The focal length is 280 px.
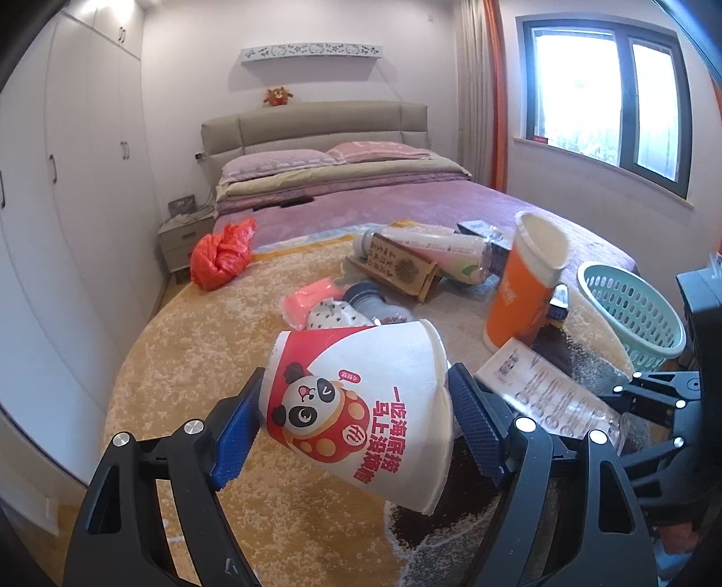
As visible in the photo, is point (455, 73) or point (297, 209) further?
point (455, 73)

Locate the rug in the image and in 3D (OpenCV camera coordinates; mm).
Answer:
[189, 361], at (-177, 64, 242)

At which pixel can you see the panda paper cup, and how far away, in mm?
(361,407), 100 mm

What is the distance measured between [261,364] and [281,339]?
0.459 ft

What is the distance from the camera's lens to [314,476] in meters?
0.16

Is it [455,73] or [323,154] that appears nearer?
[323,154]

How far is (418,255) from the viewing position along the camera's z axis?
0.30m

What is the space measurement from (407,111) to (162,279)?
245.4cm

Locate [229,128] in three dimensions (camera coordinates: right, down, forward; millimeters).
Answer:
(-964, -1249, 1592)

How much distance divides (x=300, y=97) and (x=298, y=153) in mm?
770

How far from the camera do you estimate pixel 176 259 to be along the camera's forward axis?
1.75 meters

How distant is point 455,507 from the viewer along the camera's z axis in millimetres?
135

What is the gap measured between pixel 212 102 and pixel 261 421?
7.923ft

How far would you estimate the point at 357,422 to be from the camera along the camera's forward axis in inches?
3.76

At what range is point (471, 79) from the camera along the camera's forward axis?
6.152 ft

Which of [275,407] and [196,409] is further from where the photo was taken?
[196,409]

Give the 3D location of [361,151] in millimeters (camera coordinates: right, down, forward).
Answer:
(0, -963, 1633)

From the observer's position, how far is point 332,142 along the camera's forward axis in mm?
1888

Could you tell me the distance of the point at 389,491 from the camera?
0.09m
